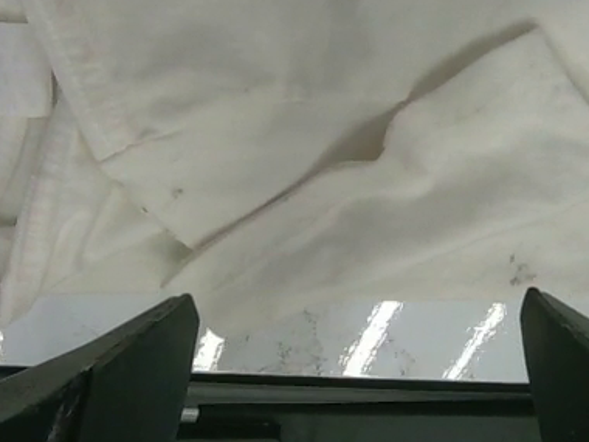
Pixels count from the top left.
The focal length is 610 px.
**Question:** Give an estimate of the distance between the point at (332, 247) and the point at (158, 337).
Options: 17 centimetres | 35 centimetres
**Answer:** 17 centimetres

**Question:** Is the point at (278, 366) set back farther from the camera than the point at (17, 189)?
Options: Yes | No
**Answer:** Yes

**Question:** Between the point at (109, 307) and the point at (278, 366), how far is it?
Options: 10 centimetres | 14 centimetres
**Answer:** 10 centimetres

